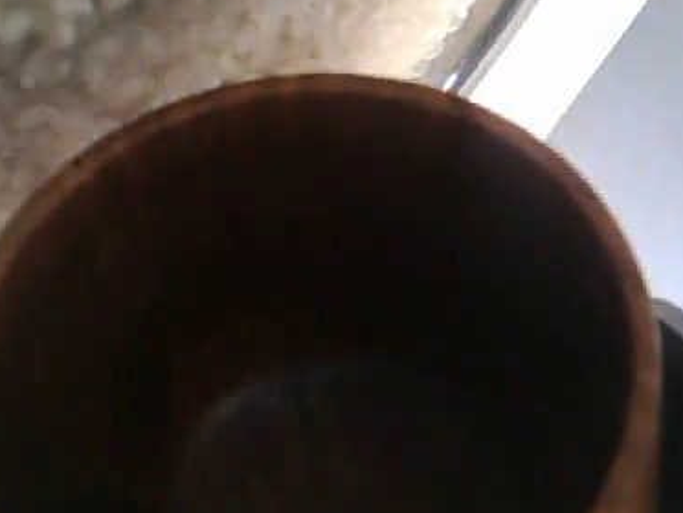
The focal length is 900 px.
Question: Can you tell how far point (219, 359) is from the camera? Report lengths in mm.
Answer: The depth is 133 mm.

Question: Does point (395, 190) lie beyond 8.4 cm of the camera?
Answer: yes

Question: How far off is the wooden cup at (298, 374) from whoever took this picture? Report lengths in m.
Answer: Approximately 0.140 m.

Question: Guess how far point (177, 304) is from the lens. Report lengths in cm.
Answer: Its depth is about 12.2 cm.

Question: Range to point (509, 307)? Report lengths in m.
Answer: About 0.118 m from the camera.

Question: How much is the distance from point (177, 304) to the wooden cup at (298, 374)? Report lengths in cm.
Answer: It comes to 2.6 cm.

